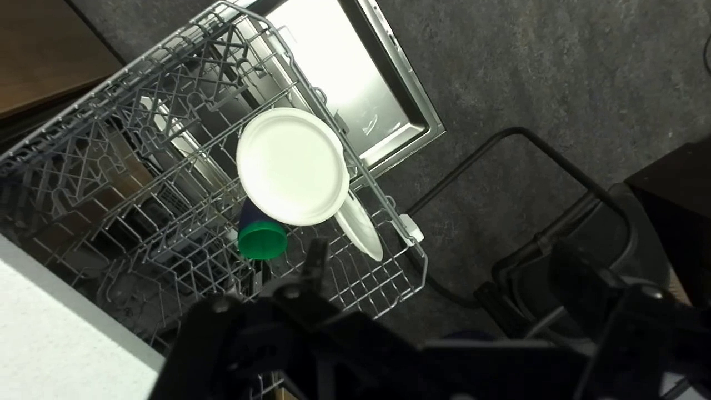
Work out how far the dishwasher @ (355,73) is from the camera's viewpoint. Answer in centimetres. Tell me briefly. In this image, the depth of the dishwasher @ (355,73) is roughly 103.0cm.
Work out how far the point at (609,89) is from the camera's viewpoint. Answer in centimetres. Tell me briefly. In this image, the depth of the point at (609,89) is roughly 143.8cm.
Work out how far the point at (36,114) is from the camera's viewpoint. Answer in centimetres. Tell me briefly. In this image, the depth of the point at (36,114) is roughly 64.1cm.
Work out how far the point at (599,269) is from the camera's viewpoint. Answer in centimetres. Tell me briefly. In this image, the depth of the point at (599,269) is roughly 12.8cm.
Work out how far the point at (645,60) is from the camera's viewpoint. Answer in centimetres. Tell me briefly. In this image, the depth of the point at (645,60) is roughly 142.0cm.
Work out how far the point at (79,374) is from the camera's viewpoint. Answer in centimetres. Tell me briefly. In this image, the depth of the point at (79,374) is roughly 45.6cm.
